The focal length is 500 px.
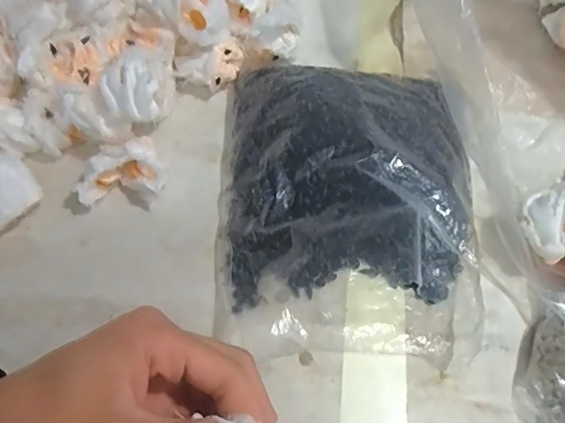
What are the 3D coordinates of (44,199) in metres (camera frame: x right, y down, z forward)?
(-0.182, -0.009, 0.380)

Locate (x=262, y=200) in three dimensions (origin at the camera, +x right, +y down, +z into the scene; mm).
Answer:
(-15, -8, 364)

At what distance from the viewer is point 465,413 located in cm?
33.2

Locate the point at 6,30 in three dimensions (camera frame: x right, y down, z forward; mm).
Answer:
(-219, -144, 395)

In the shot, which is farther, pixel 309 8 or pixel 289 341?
pixel 309 8

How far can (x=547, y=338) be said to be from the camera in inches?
13.63

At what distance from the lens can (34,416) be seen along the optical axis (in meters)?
0.199

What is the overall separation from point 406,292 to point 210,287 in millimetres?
145

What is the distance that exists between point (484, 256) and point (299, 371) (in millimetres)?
170

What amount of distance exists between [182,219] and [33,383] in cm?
19.0

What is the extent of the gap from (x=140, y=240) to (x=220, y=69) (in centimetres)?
16.0

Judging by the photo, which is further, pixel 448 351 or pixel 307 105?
pixel 307 105

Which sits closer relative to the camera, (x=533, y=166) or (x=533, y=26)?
(x=533, y=166)

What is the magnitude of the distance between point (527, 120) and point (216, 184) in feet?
0.941

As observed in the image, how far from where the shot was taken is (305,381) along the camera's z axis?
33.4cm

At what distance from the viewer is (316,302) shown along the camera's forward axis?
1.176 feet

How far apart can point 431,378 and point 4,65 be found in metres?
0.404

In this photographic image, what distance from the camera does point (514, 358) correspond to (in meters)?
0.350

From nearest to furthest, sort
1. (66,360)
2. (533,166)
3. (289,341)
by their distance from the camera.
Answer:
(66,360) → (289,341) → (533,166)

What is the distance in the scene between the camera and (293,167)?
36.5cm

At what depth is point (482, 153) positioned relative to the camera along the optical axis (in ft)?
1.192

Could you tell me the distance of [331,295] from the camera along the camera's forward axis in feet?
1.187

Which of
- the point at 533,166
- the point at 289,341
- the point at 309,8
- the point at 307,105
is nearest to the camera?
the point at 289,341
